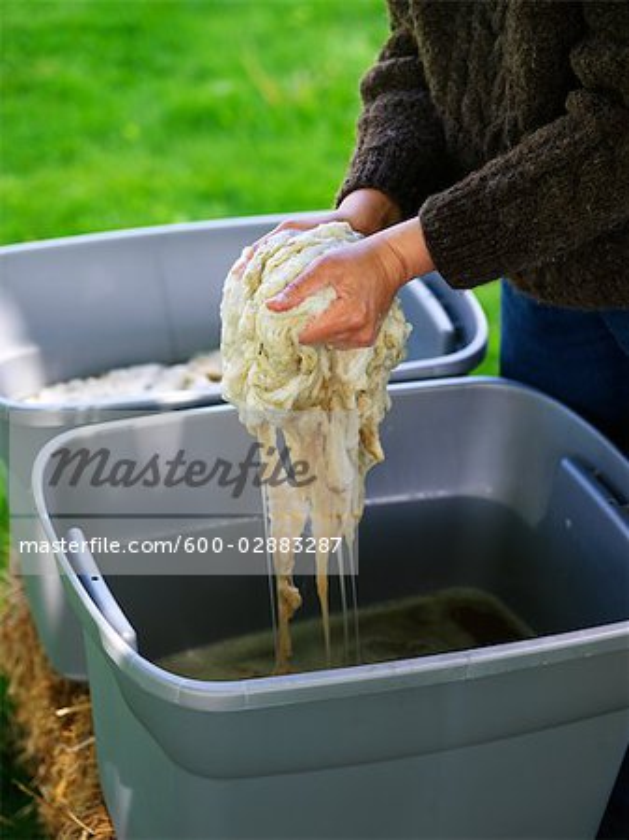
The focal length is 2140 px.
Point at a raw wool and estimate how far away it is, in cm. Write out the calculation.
Position in the image: (307, 402)
Opposite edges: (292, 234), (329, 648)
Apparent size = sqrt((329 - 292)^2 + (648 - 234)^2) = 416 px
Actual size: about 37.5 cm
Depth = focal length * actual size / apparent size = 2140 * 37.5 / 416 = 192.9 cm
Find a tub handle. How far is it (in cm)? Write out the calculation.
Position in the image: (97, 587)
Opposite edges: (68, 532), (133, 648)
Apparent size = sqrt((133 - 68)^2 + (648 - 532)^2) = 133 px
Actual size: about 11.7 cm
Depth = focal length * actual size / apparent size = 2140 * 11.7 / 133 = 188.3 cm
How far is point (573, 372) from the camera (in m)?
2.23
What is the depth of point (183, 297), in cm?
260.0
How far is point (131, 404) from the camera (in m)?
2.20
